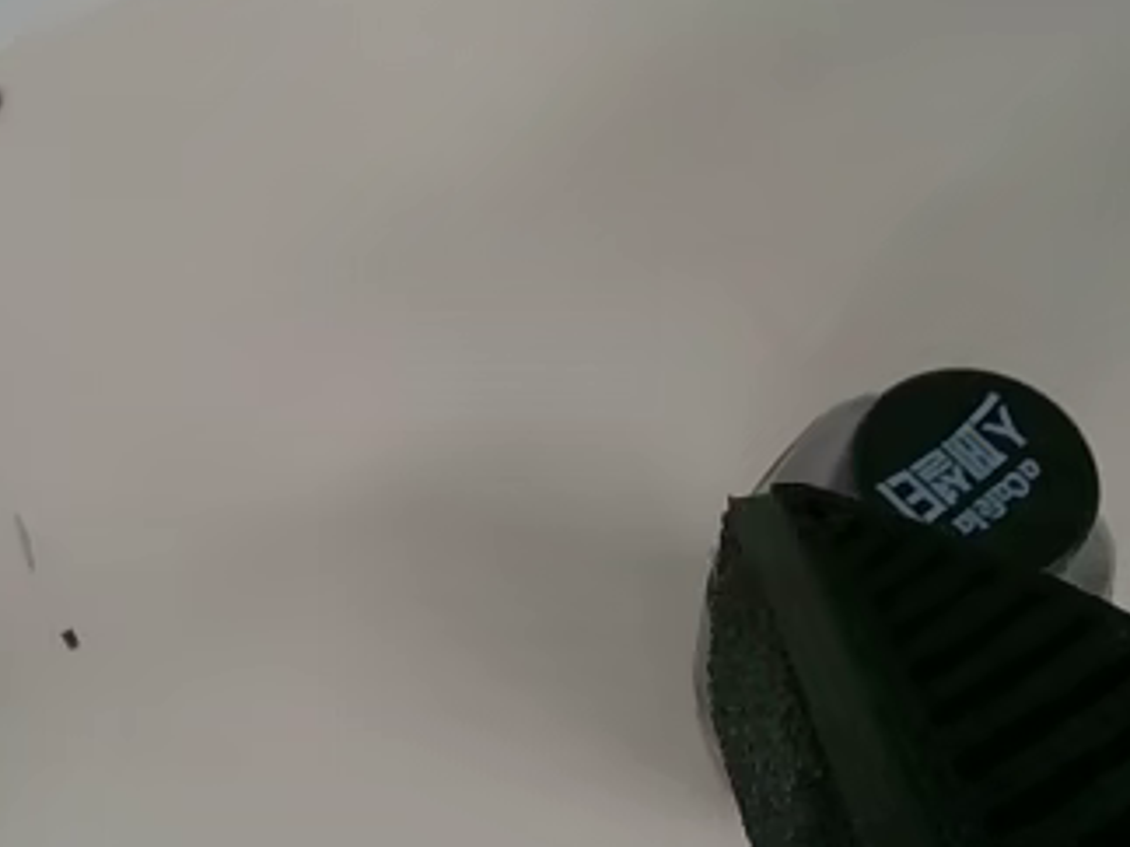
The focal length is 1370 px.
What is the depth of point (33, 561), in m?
0.411
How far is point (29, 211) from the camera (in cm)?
46.6
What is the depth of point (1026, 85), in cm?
44.0
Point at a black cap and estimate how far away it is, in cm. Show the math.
Location: (970, 453)
Edges: (868, 410), (1095, 502)
Size in the image = sqrt((1095 - 868)^2 + (502 - 410)^2) = 245 px
True size: about 3.7 cm
Depth = focal length * true size / size in the image = 1370 * 3.7 / 245 = 20.7 cm
